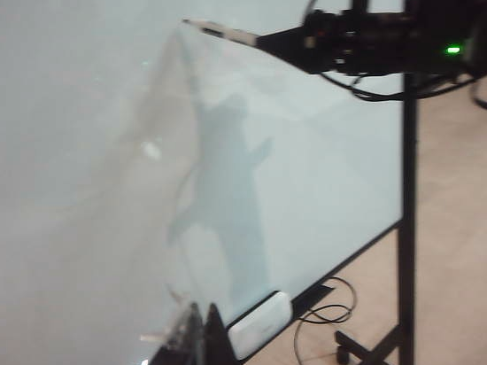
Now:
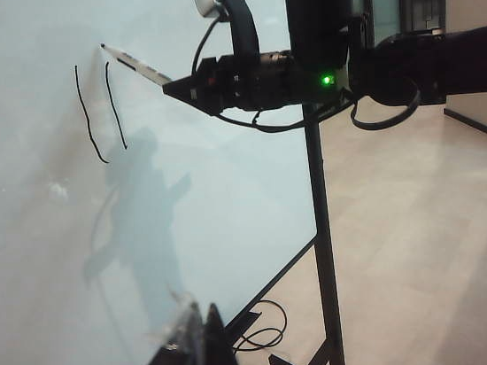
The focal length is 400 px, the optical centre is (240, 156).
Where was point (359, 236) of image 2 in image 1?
[445, 225]
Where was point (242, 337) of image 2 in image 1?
[309, 310]
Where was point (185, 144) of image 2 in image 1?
[270, 114]
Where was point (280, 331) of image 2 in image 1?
[348, 310]
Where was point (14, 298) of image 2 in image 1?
[107, 244]
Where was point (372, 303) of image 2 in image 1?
[452, 296]
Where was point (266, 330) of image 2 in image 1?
[334, 306]
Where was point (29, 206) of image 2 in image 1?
[124, 162]
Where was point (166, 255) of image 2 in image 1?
[243, 221]
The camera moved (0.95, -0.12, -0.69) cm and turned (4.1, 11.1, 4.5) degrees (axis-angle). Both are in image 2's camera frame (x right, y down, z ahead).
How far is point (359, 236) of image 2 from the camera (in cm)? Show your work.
Match in image 1: (445, 225)
Lens distortion: small
Without the rotation = (445, 225) rotated by (-4.1, -11.1, -4.5) degrees = (362, 236)
Shift in x = 362 - 359 = 3 px, too small to triangulate
Depth by eye ≈ 212.6 cm
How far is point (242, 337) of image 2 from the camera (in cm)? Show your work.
Match in image 1: (309, 310)
Lens distortion: small
Without the rotation = (309, 310) rotated by (-4.1, -11.1, -4.5) degrees = (245, 338)
Shift in x = 245 - 242 = 3 px, too small to triangulate
Depth by eye ≈ 162.3 cm
